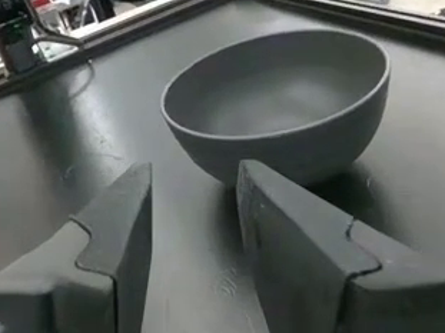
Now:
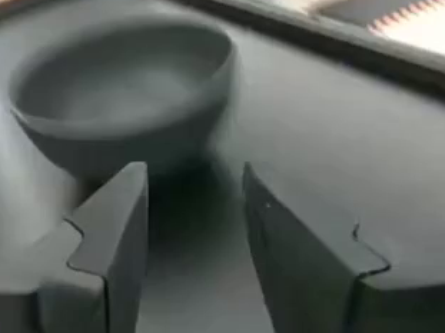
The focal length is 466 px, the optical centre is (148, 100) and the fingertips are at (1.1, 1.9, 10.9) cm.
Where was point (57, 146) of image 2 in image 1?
[207, 155]
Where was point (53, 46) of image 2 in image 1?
[186, 61]
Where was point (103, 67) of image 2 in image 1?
[242, 79]
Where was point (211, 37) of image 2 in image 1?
[350, 44]
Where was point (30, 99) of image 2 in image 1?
[176, 110]
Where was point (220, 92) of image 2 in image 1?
[375, 98]
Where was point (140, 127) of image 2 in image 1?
[296, 135]
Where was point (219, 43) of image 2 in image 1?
[364, 49]
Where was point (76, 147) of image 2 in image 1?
[224, 156]
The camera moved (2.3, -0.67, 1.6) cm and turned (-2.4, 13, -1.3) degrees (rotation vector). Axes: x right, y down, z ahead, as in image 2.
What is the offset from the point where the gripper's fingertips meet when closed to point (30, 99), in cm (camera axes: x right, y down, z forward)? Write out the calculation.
Same point in image 1: (176, 110)
Lens distortion: small
Corrected for the turn = (176, 110) rotated by (2.4, -13, 1.3) degrees = (69, 90)
Parallax in x = 69 - 30 = 39 px
Pixels from centre = 69 - 148 = -79 px
Depth = (focal length × move right - pixels from centre × move ahead) / parallax = (466 × 2.3 - (-79) × 1.6) / 39 = (1071.8 - (-126.4)) / 39 = 1198.2 / 39 = 30.7 cm
Right of the camera = (x - centre x) × depth / focal length = (30 - 148) × 30.7 / 466 = -7.8 cm
Down from the camera = (y - centre y) × depth / focal length = (99 - 100) × 30.7 / 466 = -0.1 cm
From the fingertips = (right, down, depth) - fingertips = (-7.8, -0.1, 30.7) - (1.1, 1.9, 10.9) = (-8.9, -2.0, 19.8) cm
If I closed now, would that point be between the fingertips? no
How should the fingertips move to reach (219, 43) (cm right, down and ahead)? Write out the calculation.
Same point in image 1: (364, 49)
Lens distortion: small
Corrected for the turn = (364, 49) rotated by (2.4, -13, 1.3) degrees = (248, 37)
Parallax in x = 248 - 219 = 29 px
Pixels from centre = 248 - 148 = 100 px
Depth = (focal length × move right - pixels from centre × move ahead) / parallax = (466 × 2.3 - 100 × 1.6) / 29 = (1071.8 - 160) / 29 = 911.8 / 29 = 31.4 cm
Right of the camera = (x - centre x) × depth / focal length = (219 - 148) × 31.4 / 466 = 4.8 cm
Down from the camera = (y - centre y) × depth / focal length = (43 - 100) × 31.4 / 466 = -3.8 cm
From the fingertips = (right, down, depth) - fingertips = (4.8, -3.8, 31.4) - (1.1, 1.9, 10.9) = (3.7, -5.7, 20.5) cm
If I closed now, would that point be between the fingertips? no
